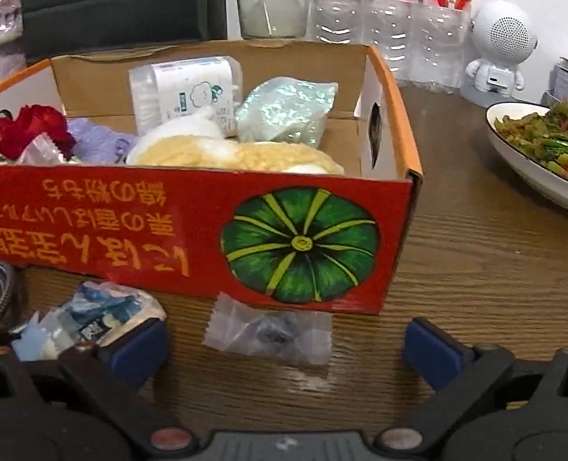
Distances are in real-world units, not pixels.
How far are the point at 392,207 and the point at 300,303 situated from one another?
0.061 m

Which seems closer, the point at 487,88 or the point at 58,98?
the point at 58,98

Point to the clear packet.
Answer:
(269, 328)

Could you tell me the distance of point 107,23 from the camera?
14.85 inches

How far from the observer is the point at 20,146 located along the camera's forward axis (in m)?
0.197

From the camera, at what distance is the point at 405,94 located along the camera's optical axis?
1.372 ft

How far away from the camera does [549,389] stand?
6.2cm

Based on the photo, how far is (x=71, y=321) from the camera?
0.128m

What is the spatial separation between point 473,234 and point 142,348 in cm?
19.1

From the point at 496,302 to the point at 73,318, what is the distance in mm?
190

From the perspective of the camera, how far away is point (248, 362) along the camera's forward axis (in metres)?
0.152

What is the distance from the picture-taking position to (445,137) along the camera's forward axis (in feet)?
1.065

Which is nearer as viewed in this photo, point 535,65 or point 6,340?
point 6,340

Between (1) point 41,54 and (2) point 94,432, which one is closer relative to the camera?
(2) point 94,432

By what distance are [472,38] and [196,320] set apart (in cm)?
44.0

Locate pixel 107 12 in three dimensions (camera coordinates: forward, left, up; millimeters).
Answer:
(369, 205, 251)

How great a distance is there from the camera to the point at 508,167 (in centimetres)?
28.4

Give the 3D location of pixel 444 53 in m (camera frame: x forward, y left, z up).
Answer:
(0.408, -0.191, 0.213)
